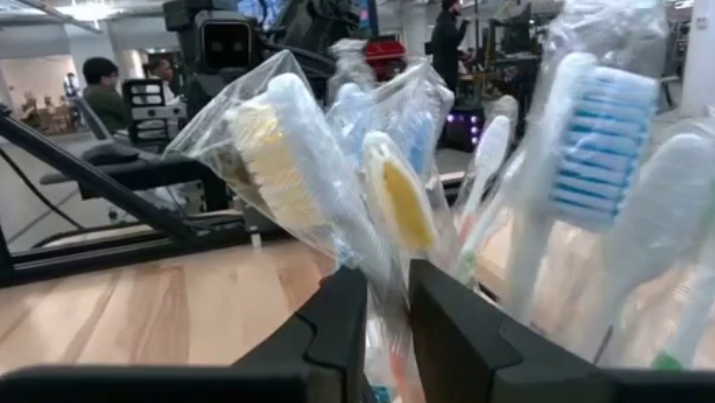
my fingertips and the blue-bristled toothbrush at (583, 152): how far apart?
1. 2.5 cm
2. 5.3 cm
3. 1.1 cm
2.
